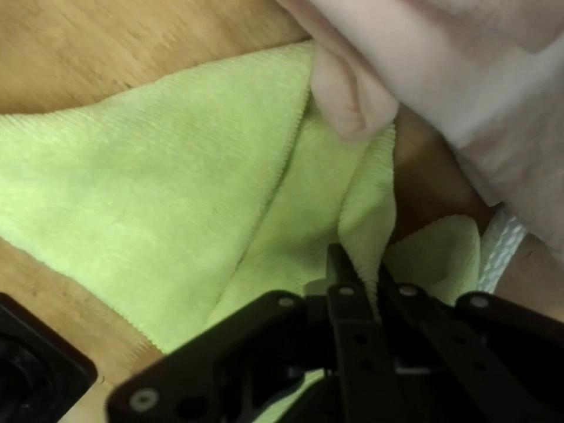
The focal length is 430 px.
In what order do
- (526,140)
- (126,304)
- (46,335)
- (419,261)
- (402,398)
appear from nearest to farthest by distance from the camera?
1. (402,398)
2. (526,140)
3. (419,261)
4. (126,304)
5. (46,335)

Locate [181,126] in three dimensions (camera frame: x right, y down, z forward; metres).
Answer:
(-0.036, -0.031, 0.156)

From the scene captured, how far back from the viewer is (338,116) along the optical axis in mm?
141

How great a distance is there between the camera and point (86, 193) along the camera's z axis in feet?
0.552

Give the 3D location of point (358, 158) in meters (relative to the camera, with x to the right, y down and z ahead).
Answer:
(0.029, -0.020, 0.165)

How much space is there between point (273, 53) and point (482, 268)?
0.382 ft

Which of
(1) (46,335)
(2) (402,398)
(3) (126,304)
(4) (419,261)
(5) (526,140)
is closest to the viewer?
(2) (402,398)

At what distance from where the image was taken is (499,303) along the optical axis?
0.394 ft

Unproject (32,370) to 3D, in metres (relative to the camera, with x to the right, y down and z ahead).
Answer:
(-0.136, 0.087, 0.233)

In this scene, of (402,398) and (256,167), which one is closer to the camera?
(402,398)

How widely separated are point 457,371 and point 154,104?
12.8 centimetres

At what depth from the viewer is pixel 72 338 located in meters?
0.237

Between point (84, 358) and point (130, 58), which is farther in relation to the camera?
point (84, 358)

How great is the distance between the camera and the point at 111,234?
18.1 cm

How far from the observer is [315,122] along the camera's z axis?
16.2cm

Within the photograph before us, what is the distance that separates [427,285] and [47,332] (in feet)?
0.657

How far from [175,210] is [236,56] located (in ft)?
0.218

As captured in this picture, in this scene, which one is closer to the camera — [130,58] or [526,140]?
[526,140]

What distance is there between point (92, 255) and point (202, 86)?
0.089m

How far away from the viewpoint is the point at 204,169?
162 millimetres

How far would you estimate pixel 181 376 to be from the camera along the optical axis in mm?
91

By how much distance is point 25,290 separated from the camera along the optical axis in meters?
0.229
